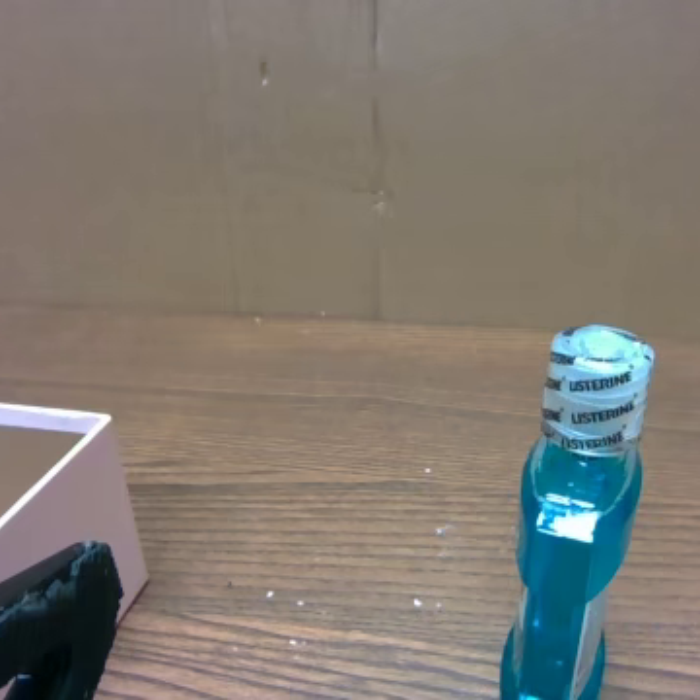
Straight-line range from the fingertips to the bottle: 11.4 cm.
